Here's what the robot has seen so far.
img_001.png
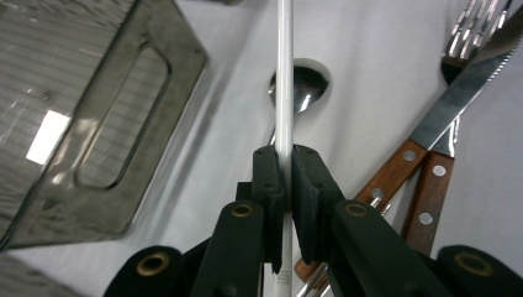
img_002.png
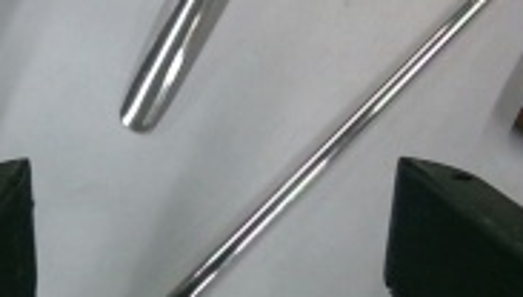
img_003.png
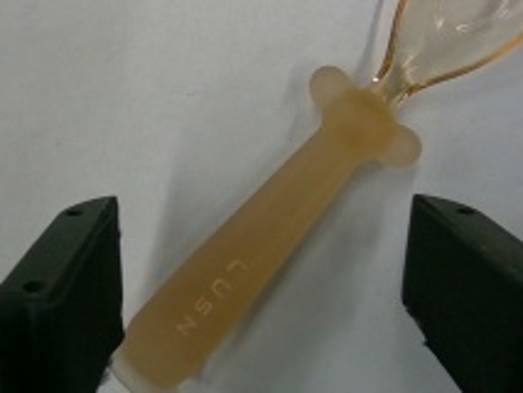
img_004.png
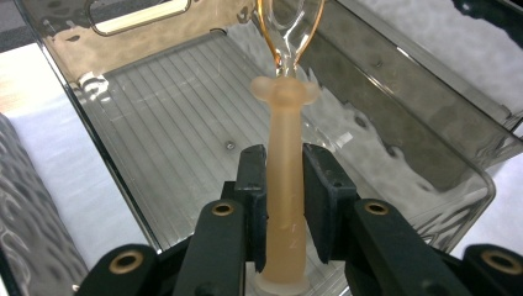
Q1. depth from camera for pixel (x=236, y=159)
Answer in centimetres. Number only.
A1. 20.9

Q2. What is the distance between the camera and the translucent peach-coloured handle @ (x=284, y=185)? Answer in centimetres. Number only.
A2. 8.7

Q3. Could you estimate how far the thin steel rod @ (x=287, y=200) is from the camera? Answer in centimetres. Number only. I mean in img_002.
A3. 16.3

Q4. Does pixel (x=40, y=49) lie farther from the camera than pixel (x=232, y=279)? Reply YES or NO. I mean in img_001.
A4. YES

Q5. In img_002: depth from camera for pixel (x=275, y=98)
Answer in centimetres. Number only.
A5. 16.6

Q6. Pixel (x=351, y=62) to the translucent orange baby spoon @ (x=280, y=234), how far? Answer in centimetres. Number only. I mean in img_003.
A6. 4.1

